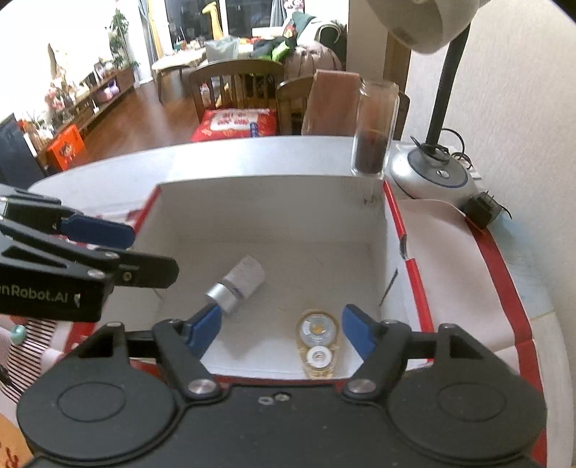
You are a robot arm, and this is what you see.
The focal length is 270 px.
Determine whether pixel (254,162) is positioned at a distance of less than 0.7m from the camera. Yes
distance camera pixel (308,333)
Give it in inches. Roughly 10.2in.
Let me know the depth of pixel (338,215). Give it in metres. Depth: 0.328m.
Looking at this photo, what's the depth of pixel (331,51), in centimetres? About 144.9cm from the camera.
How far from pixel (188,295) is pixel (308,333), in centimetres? It comes to 15.2cm.
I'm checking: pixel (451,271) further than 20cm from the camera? Yes
